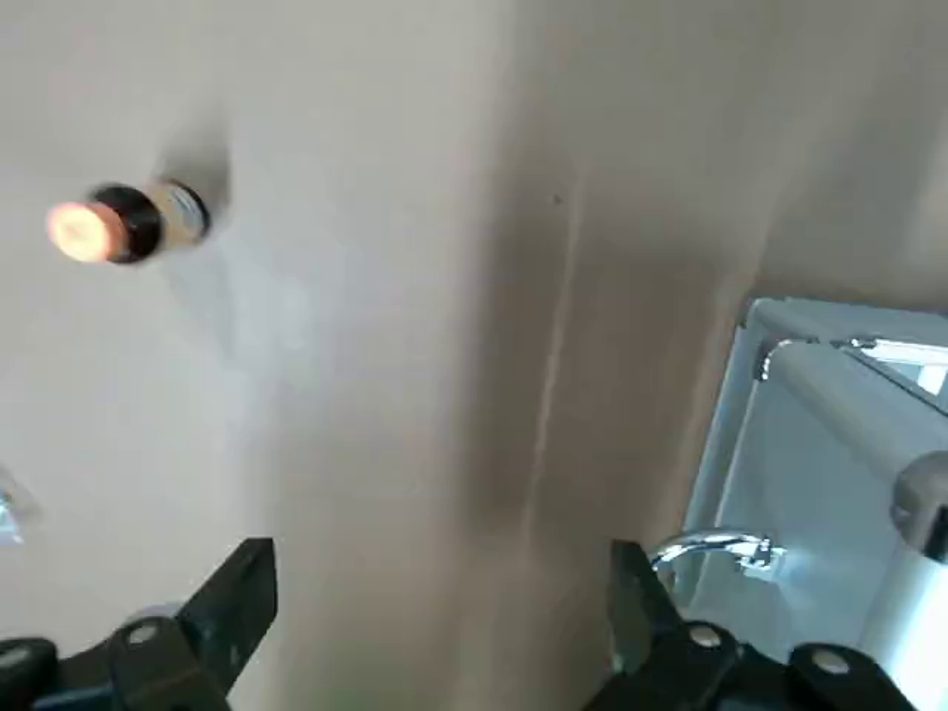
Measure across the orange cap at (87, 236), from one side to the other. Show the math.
Actual span: about 2.9 cm
Edges: (87, 203), (87, 261)
Apparent span = 261 - 203 = 58 px
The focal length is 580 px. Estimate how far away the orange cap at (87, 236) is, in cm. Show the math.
Depth = focal length * actual span / apparent span = 580 * 2.9 / 58 = 29.0 cm
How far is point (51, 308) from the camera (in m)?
0.398
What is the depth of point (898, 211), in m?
0.379
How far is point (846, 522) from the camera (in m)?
0.196
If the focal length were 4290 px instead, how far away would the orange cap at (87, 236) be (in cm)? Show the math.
Depth = focal length * actual span / apparent span = 4290 * 2.9 / 58 = 214.5 cm
